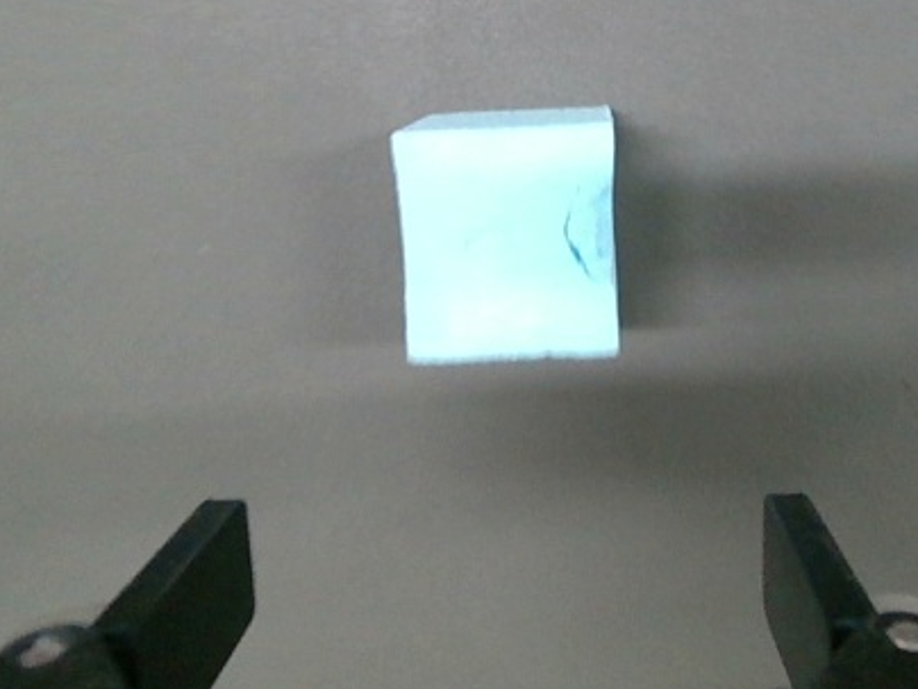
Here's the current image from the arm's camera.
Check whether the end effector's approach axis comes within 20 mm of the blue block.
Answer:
no
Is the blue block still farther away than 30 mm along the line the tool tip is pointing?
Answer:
yes
